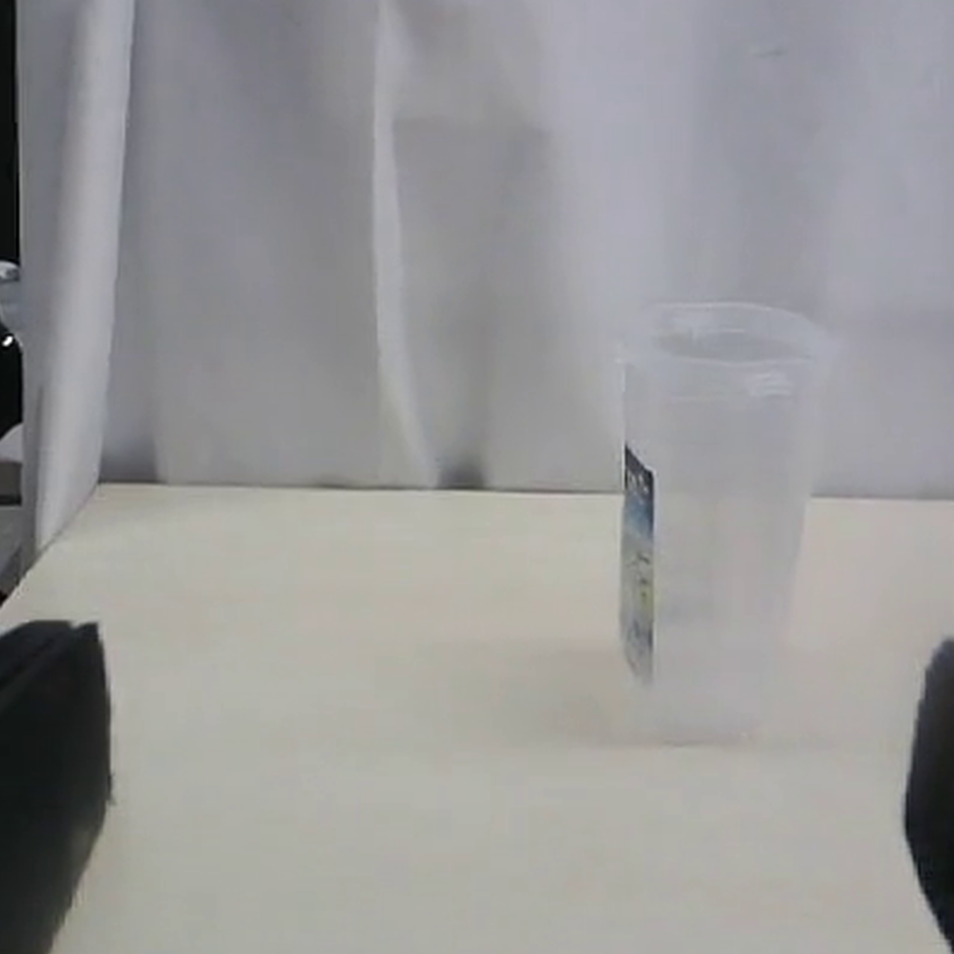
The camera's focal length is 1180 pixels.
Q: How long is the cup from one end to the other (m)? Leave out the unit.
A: 0.179
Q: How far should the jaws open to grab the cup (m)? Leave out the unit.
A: 0.068
